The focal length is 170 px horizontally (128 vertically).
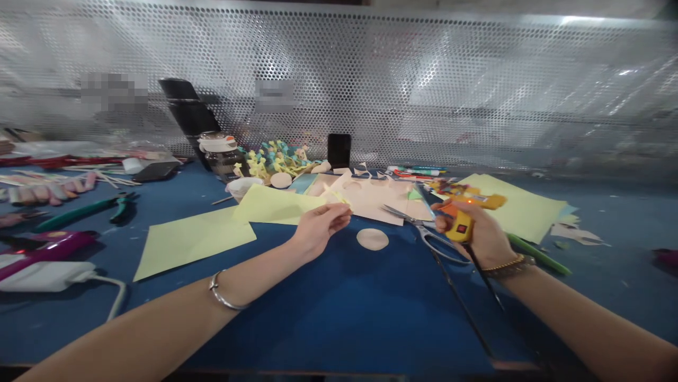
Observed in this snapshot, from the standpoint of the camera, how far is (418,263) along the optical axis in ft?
0.86

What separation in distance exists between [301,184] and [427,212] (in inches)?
13.53

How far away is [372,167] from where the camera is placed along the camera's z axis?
62.0 centimetres

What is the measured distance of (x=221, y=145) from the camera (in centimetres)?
41.3

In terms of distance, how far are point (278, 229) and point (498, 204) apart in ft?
1.23

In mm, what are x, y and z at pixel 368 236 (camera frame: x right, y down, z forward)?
(49, 114, 308)

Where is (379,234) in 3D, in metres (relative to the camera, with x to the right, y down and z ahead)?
(0.071, 0.111, 0.316)

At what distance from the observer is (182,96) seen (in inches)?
16.32

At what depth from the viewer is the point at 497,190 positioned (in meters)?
0.50

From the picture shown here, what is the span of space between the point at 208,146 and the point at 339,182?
0.35 m

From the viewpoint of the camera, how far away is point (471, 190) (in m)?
0.26

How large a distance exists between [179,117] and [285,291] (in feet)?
1.96

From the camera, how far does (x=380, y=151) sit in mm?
611

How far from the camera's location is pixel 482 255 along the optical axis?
8.84 inches

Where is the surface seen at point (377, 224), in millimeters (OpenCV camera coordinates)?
(72, 93, 343)

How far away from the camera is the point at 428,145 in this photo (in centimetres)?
63.4

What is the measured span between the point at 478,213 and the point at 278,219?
0.35m
